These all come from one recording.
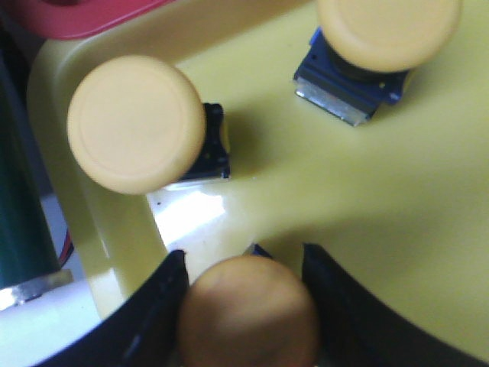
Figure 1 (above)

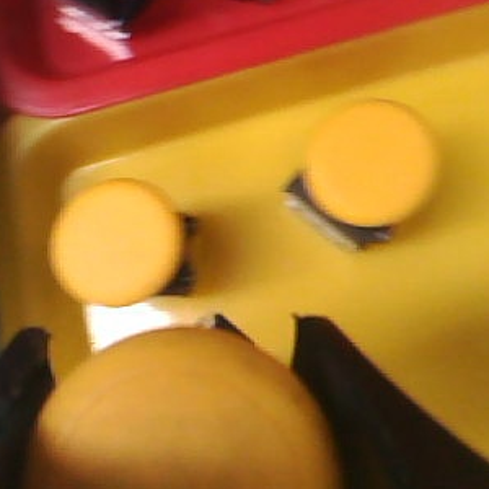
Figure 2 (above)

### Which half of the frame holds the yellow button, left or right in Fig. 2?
left

